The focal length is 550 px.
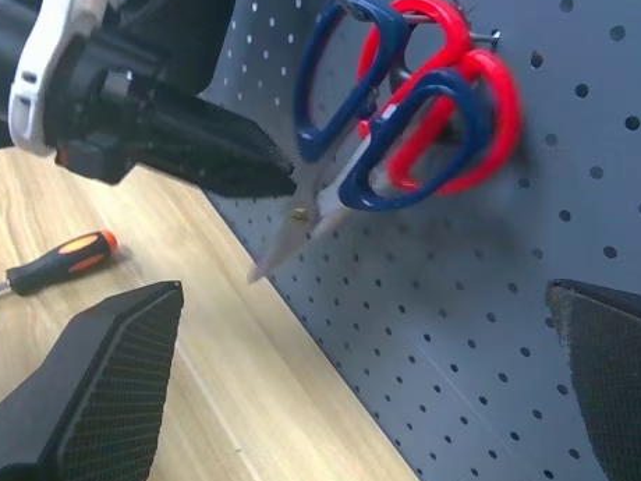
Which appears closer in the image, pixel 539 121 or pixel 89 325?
pixel 89 325

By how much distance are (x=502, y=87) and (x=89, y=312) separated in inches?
7.82

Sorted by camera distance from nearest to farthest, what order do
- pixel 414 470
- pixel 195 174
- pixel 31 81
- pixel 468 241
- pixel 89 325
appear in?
pixel 89 325, pixel 31 81, pixel 195 174, pixel 468 241, pixel 414 470

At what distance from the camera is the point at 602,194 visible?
0.224 meters

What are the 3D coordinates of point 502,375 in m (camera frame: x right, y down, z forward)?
(0.098, 0.073, 0.295)

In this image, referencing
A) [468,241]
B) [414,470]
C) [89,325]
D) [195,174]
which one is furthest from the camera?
[414,470]

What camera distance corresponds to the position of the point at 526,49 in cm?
23.1

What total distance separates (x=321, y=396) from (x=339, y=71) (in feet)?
0.752

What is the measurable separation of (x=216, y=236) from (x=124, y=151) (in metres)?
0.274

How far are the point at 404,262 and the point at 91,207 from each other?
0.310 meters

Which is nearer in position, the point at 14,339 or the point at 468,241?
the point at 468,241

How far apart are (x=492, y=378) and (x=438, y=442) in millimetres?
76

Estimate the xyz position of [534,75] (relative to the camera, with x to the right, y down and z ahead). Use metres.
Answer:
(0.090, -0.069, 0.232)

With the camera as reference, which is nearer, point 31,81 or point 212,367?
point 31,81

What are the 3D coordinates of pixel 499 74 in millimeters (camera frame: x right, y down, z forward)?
(74, -69, 228)

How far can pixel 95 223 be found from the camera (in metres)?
0.478

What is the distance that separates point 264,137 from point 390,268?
0.418ft

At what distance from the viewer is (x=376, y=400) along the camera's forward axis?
389 mm

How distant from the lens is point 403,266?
1.071 ft

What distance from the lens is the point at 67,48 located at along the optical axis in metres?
0.208

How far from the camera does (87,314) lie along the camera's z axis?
8.1 cm

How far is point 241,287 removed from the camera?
1.515ft

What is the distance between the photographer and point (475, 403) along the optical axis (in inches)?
12.36
